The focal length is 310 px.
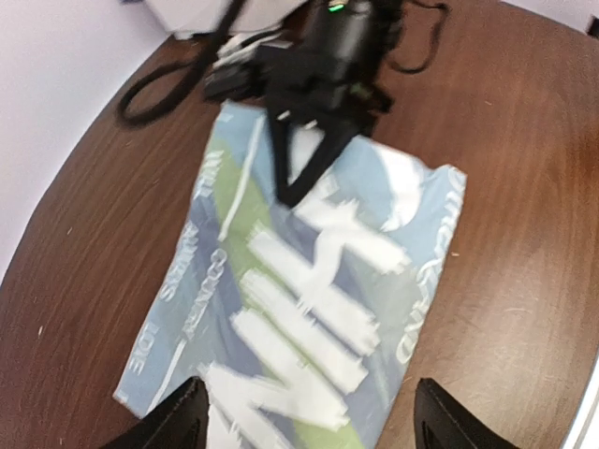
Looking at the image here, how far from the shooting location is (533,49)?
0.940 feet

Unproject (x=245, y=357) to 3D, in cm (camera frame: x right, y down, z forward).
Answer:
(-4.6, 9.3, 22.1)

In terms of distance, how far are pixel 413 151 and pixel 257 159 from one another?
13.9 centimetres

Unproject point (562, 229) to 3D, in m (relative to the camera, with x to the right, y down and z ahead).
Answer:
(0.221, -0.004, 0.211)

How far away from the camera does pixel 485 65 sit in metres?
0.289

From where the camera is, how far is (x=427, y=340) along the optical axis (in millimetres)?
211

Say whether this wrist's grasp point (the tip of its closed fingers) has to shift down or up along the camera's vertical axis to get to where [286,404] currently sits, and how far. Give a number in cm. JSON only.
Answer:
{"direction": "down", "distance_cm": 6.8}

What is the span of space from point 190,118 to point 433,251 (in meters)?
0.313

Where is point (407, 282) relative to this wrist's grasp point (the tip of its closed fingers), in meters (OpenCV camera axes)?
(0.066, -0.021, 0.108)

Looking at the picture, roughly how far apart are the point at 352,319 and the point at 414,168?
0.110 meters

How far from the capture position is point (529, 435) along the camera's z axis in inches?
6.41

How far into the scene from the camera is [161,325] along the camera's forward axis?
250mm

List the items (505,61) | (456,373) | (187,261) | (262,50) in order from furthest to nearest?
(505,61) > (187,261) > (456,373) > (262,50)

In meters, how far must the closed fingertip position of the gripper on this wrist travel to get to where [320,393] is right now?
0.121

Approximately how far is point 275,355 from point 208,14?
44.0 centimetres

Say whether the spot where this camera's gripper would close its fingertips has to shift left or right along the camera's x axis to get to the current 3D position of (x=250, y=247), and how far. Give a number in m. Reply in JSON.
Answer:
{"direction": "left", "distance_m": 0.045}

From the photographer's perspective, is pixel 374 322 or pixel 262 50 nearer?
pixel 262 50

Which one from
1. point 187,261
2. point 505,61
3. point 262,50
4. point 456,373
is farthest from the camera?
point 505,61

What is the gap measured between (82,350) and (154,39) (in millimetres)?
524

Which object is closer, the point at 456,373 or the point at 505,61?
the point at 456,373

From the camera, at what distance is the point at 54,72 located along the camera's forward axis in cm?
33.7

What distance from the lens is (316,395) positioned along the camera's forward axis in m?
0.200

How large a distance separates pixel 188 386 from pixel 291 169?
166mm

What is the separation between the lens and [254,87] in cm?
22.4

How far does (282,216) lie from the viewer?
0.234m

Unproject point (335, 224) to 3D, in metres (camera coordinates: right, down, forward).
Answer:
(0.020, -0.006, 0.222)

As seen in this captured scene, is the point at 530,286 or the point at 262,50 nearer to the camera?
the point at 262,50
